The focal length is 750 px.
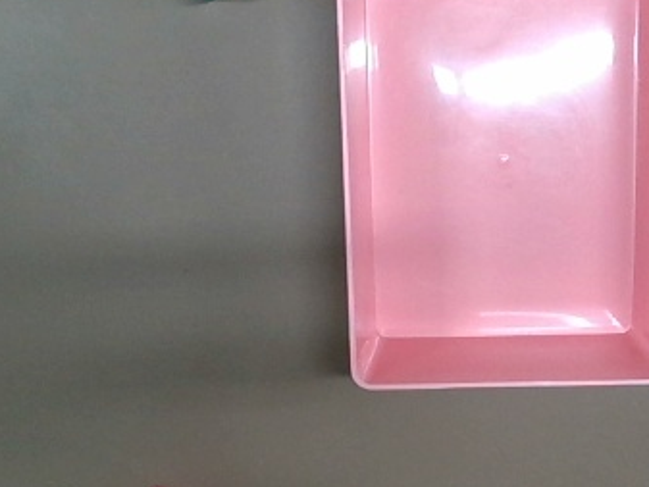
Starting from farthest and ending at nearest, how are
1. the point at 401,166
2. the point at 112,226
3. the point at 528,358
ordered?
the point at 112,226 → the point at 401,166 → the point at 528,358

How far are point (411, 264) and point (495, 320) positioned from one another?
87 mm

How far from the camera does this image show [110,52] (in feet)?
2.08

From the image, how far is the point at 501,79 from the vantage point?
59.1 centimetres

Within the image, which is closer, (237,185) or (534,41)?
(534,41)

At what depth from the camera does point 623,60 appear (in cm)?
57.3

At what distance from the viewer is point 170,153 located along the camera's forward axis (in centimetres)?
64.1

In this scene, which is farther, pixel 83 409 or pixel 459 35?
pixel 83 409

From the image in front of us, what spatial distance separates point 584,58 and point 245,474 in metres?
0.46

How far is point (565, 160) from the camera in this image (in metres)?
0.59

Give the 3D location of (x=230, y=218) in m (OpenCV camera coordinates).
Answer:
(-0.077, -0.021, 0.644)

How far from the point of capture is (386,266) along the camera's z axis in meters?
0.63

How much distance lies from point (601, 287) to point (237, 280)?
12.20 inches

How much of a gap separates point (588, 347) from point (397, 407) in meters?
0.17

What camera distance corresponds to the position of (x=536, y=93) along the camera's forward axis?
0.59 m

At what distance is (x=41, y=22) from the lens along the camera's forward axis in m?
0.64

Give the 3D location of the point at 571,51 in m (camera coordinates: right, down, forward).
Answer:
(0.197, -0.155, 0.578)

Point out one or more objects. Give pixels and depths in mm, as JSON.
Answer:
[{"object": "bin", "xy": [353, 172], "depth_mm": 548}]
